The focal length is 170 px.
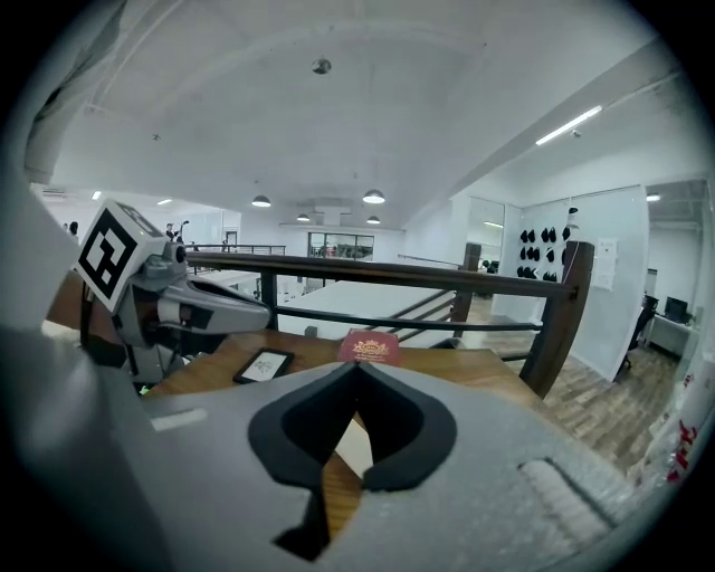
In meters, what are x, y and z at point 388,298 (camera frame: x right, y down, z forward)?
(0.396, 0.232, 2.128)

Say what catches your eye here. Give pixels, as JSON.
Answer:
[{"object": "case", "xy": [351, 441]}]

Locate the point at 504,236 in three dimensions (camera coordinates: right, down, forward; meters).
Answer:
(2.996, -0.908, 2.733)

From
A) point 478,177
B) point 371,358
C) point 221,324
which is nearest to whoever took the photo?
point 221,324

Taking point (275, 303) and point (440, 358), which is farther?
point (275, 303)

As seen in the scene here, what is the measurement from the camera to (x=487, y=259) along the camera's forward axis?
10.689 ft

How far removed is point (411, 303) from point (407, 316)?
0.596 feet

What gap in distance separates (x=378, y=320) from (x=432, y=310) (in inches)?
66.31

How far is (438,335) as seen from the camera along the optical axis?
2.13m

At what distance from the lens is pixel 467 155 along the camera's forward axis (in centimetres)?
155.1

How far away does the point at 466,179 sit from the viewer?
180.3cm

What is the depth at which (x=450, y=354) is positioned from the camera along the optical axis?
52.3cm

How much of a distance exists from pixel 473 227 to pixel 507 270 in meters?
1.16

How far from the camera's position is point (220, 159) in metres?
2.70

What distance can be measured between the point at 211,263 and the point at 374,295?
1.78 metres

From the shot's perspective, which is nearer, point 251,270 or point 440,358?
point 440,358

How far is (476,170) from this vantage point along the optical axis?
151.8 centimetres

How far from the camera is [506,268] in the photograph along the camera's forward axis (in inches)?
109.38
